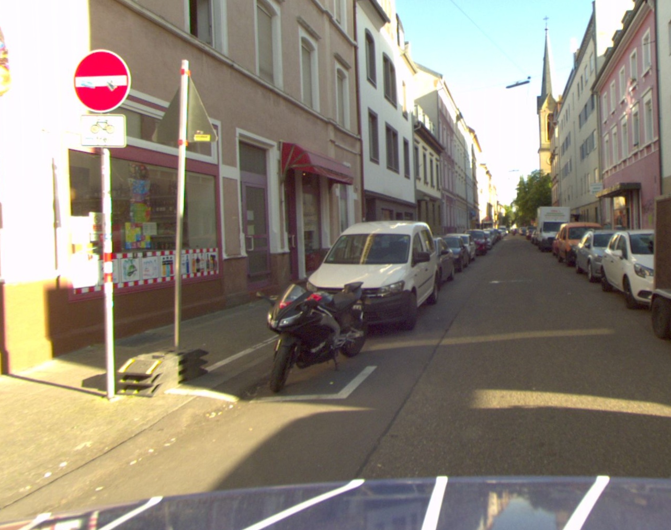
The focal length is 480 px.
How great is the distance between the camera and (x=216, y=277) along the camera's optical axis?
10078mm

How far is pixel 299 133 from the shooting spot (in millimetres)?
13619

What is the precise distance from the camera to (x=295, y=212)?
45.0 ft

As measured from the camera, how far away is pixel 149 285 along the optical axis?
28.0 feet

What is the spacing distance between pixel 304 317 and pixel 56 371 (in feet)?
11.7

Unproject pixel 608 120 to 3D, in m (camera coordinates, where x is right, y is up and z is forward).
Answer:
(16.92, 8.98, 26.33)

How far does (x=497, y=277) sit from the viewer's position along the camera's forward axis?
1677 centimetres

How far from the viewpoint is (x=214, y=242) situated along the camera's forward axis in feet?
33.0

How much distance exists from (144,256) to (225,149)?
10.1 ft

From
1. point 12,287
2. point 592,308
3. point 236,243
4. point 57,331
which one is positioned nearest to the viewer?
point 12,287

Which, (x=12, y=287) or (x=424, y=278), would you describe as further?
(x=424, y=278)

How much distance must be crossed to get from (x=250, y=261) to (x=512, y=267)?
1287cm

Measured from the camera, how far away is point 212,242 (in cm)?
1011

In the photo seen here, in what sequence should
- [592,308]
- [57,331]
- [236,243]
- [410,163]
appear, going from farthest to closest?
1. [410,163]
2. [236,243]
3. [592,308]
4. [57,331]

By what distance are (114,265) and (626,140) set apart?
24.9 metres

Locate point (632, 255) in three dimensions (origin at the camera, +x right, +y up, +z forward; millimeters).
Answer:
(5869, 163, 8408)

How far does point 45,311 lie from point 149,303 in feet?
5.63

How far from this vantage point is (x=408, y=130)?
26.4 meters

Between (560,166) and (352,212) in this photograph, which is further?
(560,166)

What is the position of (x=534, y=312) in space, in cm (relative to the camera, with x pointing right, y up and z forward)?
(406, -100, 915)

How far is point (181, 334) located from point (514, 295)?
25.6ft

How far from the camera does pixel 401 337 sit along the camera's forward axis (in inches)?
307

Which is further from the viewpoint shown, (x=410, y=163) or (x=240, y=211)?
(x=410, y=163)
